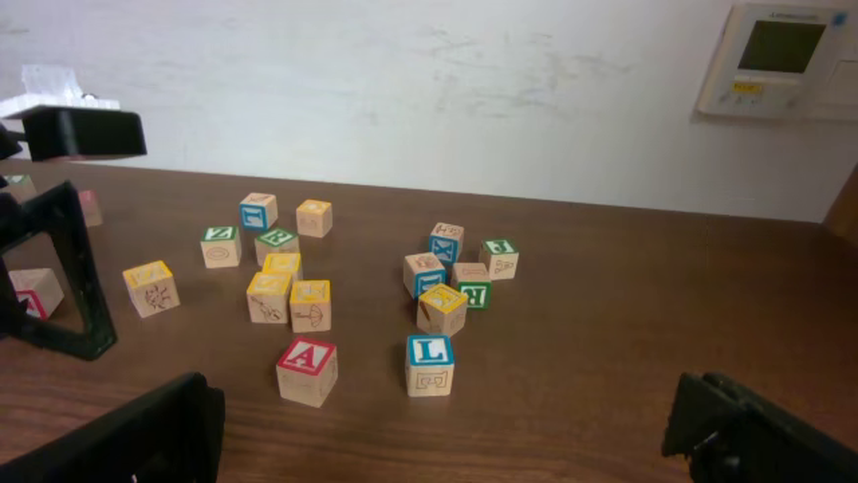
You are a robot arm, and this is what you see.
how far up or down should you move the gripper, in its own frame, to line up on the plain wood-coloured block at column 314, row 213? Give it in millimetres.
102 mm down
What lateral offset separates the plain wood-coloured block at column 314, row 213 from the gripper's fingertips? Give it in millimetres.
125 mm left
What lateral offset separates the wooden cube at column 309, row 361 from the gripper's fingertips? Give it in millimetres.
77 mm left
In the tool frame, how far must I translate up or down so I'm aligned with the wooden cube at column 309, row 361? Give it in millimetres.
120 mm down
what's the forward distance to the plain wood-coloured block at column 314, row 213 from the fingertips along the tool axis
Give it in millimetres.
375 mm
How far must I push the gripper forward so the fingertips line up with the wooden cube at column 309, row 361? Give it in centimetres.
15.4 cm
